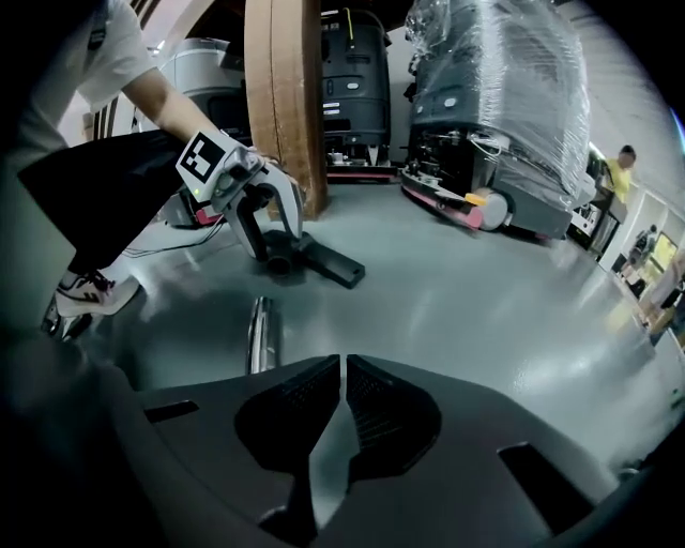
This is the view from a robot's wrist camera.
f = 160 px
(1) Measure the straight-line distance from the spot at pixel (256,136) to the point @ (321,262). In millimeters, please.
Solution: 370 mm
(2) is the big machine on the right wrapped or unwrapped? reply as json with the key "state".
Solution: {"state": "wrapped"}
(3) How far into the scene is the spot at pixel (291,354), counting from the camera? In millimeters, please.
Solution: 176 mm
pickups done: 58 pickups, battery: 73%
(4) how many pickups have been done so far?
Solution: 58 pickups
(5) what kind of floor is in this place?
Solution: it's a smooth, shiny grey-green floor in what looks like a workshop or storage area.
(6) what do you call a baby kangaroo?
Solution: a joey
(7) Taking depth into account, what's the distance between the spot at pixel (383,139) and the spot at pixel (291,354)? In millimeters, please.
Solution: 1075 mm
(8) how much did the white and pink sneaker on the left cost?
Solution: can't tell from the photo
